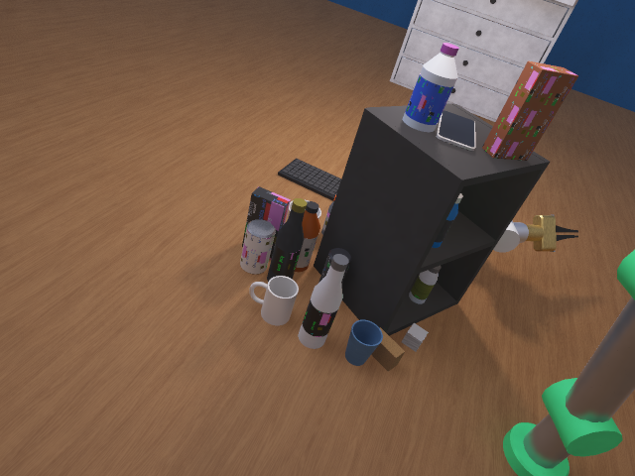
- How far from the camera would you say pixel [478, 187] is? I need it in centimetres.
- around 102.2 cm
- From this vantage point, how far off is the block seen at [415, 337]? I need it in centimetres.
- around 97.6 cm
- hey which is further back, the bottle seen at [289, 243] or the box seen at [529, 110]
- the bottle
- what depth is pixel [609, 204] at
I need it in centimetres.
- around 191.8 cm
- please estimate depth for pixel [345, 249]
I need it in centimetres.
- around 101.2 cm
